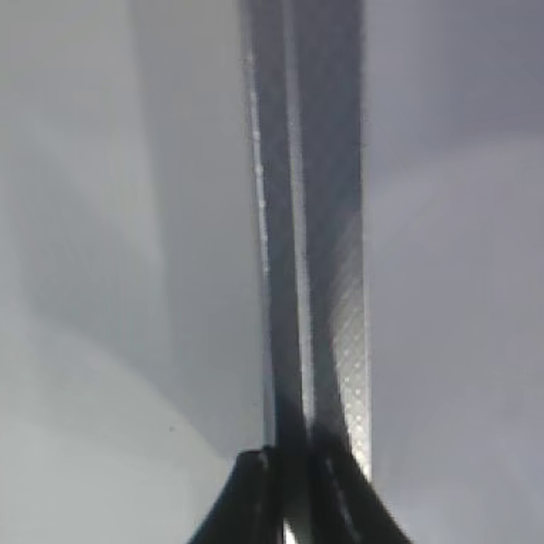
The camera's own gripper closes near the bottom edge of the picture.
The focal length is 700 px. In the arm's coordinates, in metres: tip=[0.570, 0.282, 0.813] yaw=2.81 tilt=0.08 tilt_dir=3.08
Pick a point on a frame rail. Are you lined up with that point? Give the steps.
Frame rail: pixel (318, 284)
Spot straight below the gripper: (297, 511)
Offset right in the picture ≈ 0.002 m
Offset up in the picture ≈ 0.043 m
Picture right, in the arm's axes = (cos(yaw), sin(yaw)) = (cos(2.81), sin(2.81)) = (-0.946, 0.326)
Picture up, in the arm's axes = (-sin(yaw), cos(yaw)) = (-0.326, -0.946)
Move = offset right * picture right + offset up * picture up = 0.002 * (-0.946, 0.326) + 0.043 * (-0.326, -0.946) = (-0.016, -0.040) m
Goal = tip + move = (0.570, 0.282) + (-0.016, -0.040) = (0.554, 0.242) m
Distance to move = sqrt((-0.016)^2 + (-0.040)^2) = 0.043 m
Lined up (within 0.02 m)? 0.043 >= 0.02, so no
